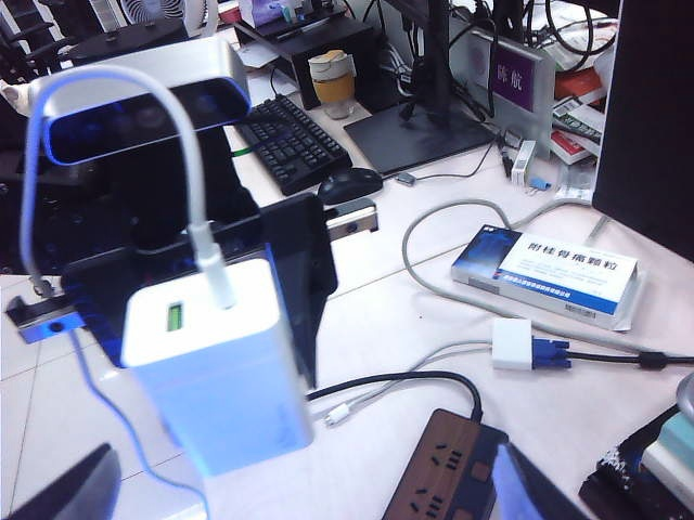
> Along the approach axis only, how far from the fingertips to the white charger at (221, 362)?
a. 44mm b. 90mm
a. 44mm
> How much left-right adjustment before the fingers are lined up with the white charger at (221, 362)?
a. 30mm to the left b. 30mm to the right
a. 30mm to the left
